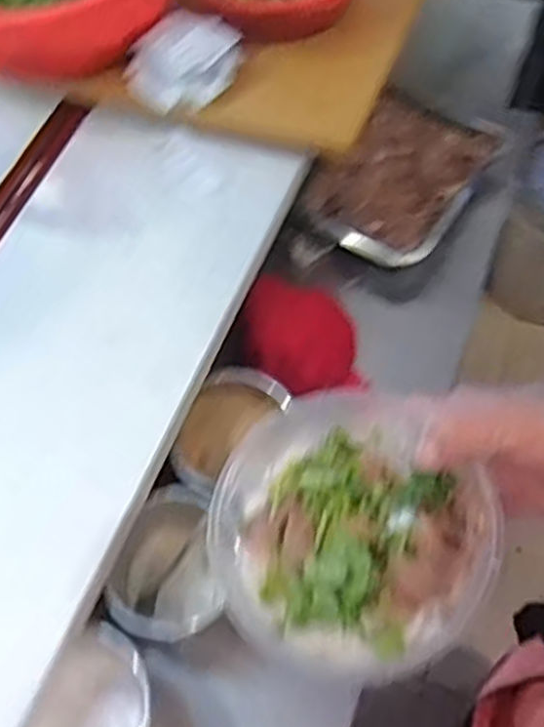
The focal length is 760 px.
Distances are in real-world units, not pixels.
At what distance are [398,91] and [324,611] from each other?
2.302ft

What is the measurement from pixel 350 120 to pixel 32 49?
1.109ft

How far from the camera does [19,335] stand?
72.4 centimetres

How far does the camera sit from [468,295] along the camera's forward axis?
3.840 ft

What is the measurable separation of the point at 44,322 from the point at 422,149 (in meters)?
0.477

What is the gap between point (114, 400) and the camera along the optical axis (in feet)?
2.325

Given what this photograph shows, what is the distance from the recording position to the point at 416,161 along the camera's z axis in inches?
35.07

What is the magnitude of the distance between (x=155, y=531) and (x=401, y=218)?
44.5cm

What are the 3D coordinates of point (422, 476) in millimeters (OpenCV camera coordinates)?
(80, 60, 413)

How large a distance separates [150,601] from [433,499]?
346 mm

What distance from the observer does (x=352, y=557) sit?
1.242 ft

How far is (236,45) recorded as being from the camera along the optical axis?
735mm

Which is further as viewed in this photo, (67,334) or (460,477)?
(67,334)

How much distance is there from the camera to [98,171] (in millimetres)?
740

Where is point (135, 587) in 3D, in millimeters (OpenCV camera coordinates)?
(-121, 198, 677)

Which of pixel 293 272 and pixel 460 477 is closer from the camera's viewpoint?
pixel 460 477

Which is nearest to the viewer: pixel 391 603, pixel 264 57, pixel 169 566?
pixel 391 603

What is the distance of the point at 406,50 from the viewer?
0.933 m

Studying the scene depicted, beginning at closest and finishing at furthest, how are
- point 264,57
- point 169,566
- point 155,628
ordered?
point 155,628 < point 169,566 < point 264,57

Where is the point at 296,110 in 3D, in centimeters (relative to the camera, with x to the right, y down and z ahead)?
(2.6, -26.7, 80.4)

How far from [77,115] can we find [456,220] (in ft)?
1.332

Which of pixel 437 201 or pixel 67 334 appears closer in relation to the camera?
pixel 67 334

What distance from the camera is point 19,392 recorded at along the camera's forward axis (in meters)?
0.720
